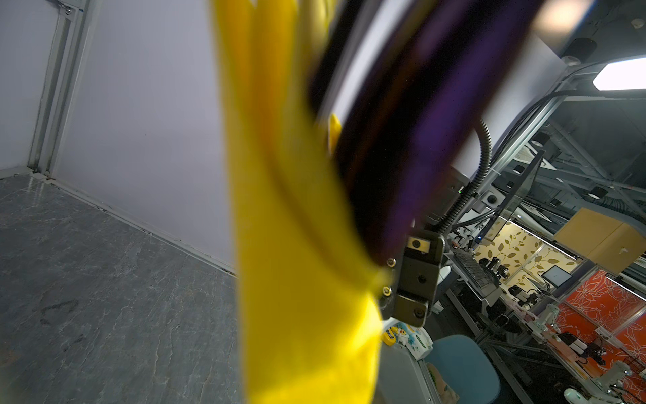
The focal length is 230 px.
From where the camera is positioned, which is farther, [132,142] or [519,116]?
[519,116]

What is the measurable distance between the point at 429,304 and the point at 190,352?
481mm

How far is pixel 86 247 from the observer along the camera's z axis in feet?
1.574

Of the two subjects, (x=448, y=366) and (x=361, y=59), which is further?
(x=448, y=366)

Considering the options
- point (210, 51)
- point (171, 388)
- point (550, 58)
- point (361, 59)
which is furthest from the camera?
point (550, 58)

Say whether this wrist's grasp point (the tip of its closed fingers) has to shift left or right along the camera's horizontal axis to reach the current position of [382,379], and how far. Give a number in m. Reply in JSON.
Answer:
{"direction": "right", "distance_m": 0.163}

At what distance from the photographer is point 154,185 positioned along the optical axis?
0.615m

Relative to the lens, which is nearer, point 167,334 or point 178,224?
point 167,334

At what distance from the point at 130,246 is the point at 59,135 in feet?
1.046

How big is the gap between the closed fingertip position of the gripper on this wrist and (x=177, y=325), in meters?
0.520

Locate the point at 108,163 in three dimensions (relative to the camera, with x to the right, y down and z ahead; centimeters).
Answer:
(-57.3, -8.7, 59.1)

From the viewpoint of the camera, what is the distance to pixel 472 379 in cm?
117.5

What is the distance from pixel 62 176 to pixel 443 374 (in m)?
1.785

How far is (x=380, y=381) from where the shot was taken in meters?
0.651

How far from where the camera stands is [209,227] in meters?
0.661

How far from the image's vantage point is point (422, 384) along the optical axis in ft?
2.440

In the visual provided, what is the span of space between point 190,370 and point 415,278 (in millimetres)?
469

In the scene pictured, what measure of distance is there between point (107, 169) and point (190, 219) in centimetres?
23.3

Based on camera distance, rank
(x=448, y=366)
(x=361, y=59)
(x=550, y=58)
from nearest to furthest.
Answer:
(x=361, y=59)
(x=550, y=58)
(x=448, y=366)

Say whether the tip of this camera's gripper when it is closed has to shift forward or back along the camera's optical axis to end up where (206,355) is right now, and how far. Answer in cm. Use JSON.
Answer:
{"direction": "forward", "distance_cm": 35.9}

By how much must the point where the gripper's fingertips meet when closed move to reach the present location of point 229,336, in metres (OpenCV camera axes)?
(-0.219, 0.240, 0.416)

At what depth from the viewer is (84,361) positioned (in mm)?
351

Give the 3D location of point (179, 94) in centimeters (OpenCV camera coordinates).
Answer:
(-36.0, -23.9, 55.2)

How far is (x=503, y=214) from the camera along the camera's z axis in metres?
0.529

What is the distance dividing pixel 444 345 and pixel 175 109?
167.2cm

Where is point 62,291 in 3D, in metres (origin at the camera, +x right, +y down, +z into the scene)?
(-0.470, 0.153, 0.402)

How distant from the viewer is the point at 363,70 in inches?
3.02
